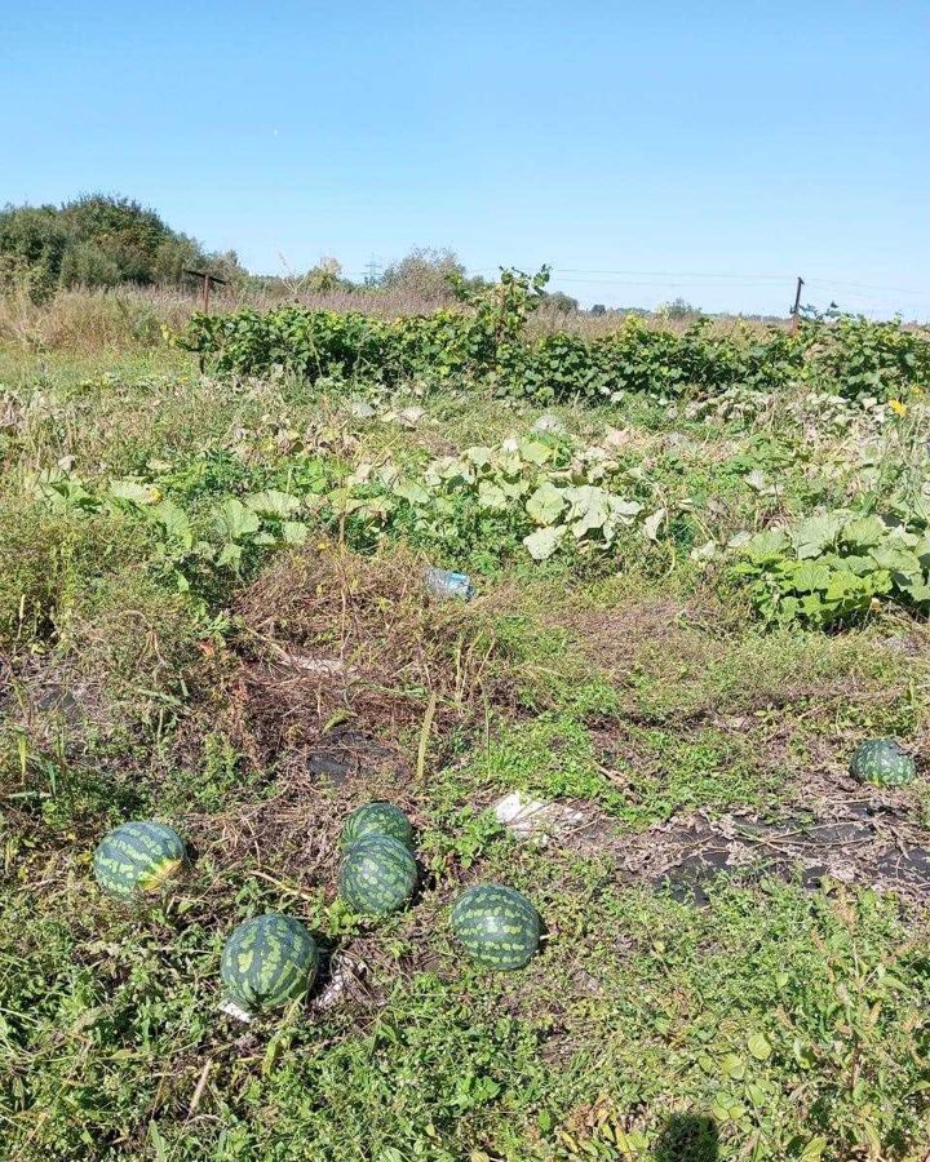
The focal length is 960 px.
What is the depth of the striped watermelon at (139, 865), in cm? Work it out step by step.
Edges: (92, 860), (185, 860)
Real size ≈ 26.0 cm
Size in pixels = 185 − 92 = 93 px
Distance from the camera = focal length × real size ÷ size in pixels = 960 × 26.0 ÷ 93 = 268.4 cm
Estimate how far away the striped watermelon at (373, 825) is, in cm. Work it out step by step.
Edges: (342, 830), (413, 831)
Real size ≈ 22.3 cm
Size in pixels = √((413 − 342)² + (831 − 830)²) = 71 px
Distance from the camera = focal length × real size ÷ size in pixels = 960 × 22.3 ÷ 71 = 301.5 cm
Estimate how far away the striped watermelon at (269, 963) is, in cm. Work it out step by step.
Edges: (220, 965), (318, 965)
Real size ≈ 24.8 cm
Size in pixels = 318 − 220 = 98 px
Distance from the camera = focal length × real size ÷ size in pixels = 960 × 24.8 ÷ 98 = 242.9 cm
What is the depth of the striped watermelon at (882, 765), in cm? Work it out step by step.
Edges: (849, 765), (915, 765)
Real size ≈ 24.3 cm
Size in pixels = 915 − 849 = 66 px
Distance from the camera = focal length × real size ÷ size in pixels = 960 × 24.3 ÷ 66 = 353.5 cm
